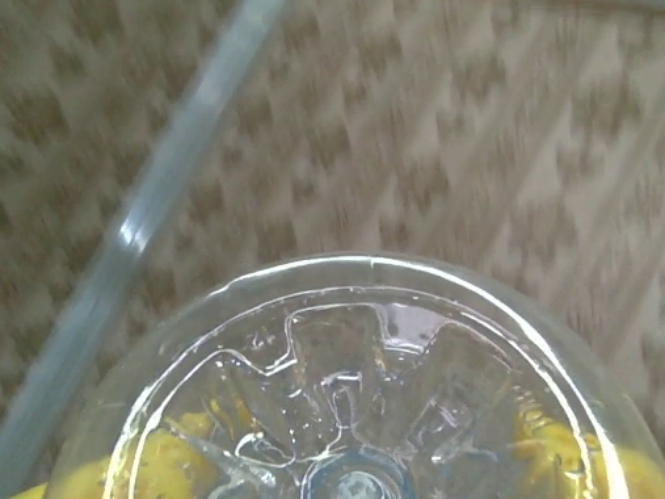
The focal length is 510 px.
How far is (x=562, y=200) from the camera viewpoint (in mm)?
480

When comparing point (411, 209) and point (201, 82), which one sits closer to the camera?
point (411, 209)

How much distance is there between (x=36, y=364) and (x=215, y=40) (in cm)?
51.9

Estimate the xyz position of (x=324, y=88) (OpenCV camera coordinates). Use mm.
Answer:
(-10, -209, 670)

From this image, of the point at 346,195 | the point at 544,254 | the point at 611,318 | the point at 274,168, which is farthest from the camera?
the point at 274,168

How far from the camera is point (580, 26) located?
0.52m

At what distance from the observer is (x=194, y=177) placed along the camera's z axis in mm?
744

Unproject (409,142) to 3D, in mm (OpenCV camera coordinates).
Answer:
(89, -122, 582)

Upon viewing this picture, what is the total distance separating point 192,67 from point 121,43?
0.10m

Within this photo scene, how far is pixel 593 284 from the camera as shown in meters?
0.45

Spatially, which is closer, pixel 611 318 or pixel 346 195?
pixel 611 318

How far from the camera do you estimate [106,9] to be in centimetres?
61.9

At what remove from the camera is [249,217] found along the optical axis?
2.204ft

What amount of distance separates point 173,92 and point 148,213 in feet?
0.56

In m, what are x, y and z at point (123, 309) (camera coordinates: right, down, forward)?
(-0.296, 0.085, 0.741)

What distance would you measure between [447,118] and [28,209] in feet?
1.69

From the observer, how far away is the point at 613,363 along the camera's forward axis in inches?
16.53

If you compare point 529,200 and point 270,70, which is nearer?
point 529,200

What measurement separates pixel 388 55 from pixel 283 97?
0.16 metres

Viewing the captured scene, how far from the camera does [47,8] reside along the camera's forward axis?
1.887ft

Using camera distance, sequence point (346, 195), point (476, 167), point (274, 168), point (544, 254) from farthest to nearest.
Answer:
1. point (274, 168)
2. point (346, 195)
3. point (476, 167)
4. point (544, 254)

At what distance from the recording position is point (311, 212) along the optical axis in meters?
0.62

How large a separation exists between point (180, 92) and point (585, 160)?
0.54 metres
